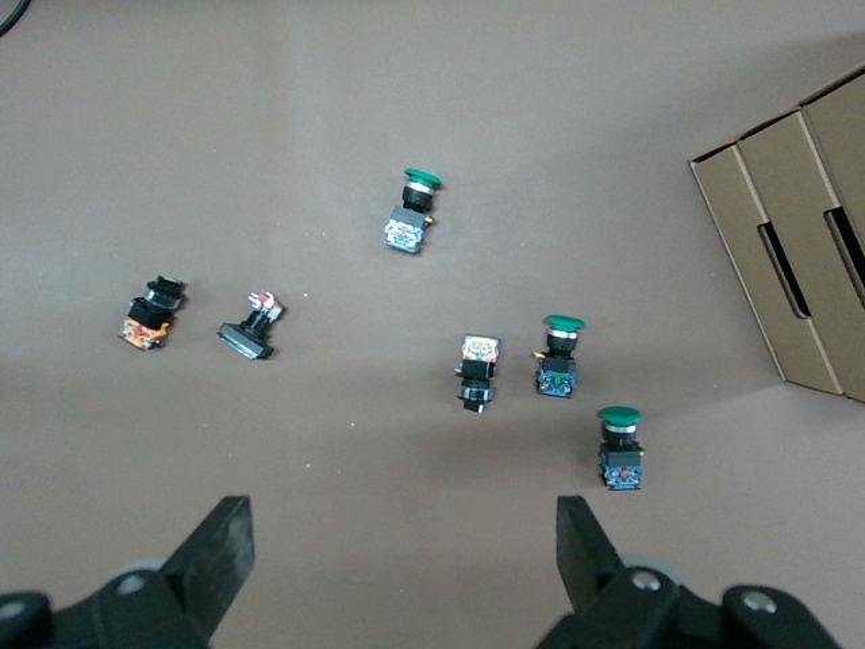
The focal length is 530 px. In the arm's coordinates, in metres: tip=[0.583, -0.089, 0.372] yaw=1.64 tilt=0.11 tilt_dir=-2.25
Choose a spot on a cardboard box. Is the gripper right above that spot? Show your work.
Cardboard box: pixel (781, 188)
Spot straight below the gripper: (451, 369)
Offset right in the picture ≈ 0.258 m
Offset up in the picture ≈ 0.154 m
Picture right, in the arm's axes = (cos(yaw), sin(yaw)) = (cos(1.64), sin(1.64)) = (-0.069, 0.998)
Picture up, in the arm's axes = (-sin(yaw), cos(yaw)) = (-0.998, -0.069)
Move = offset right * picture right + offset up * picture up = 0.258 * (-0.069, 0.998) + 0.154 * (-0.998, -0.069) = (-0.171, 0.247) m
New position = tip + move = (0.583, -0.089) + (-0.171, 0.247) = (0.412, 0.158) m
Length of the move = sqrt((-0.171)^2 + 0.247^2) = 0.300 m
Lined up (within 0.02 m)? 0.300 >= 0.02, so no
